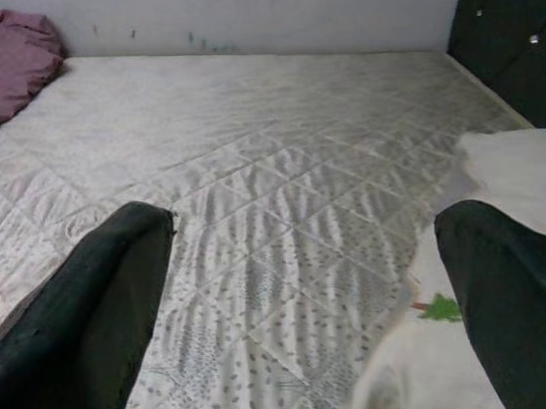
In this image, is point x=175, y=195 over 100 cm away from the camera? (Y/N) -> N.
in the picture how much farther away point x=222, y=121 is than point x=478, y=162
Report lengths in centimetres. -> My estimate is 34.7 cm.
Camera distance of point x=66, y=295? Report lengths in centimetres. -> Around 6.2 cm.
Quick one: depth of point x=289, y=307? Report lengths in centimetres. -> The camera is 52.8 cm from point x=289, y=307.
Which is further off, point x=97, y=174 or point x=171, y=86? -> Point x=171, y=86 is further.
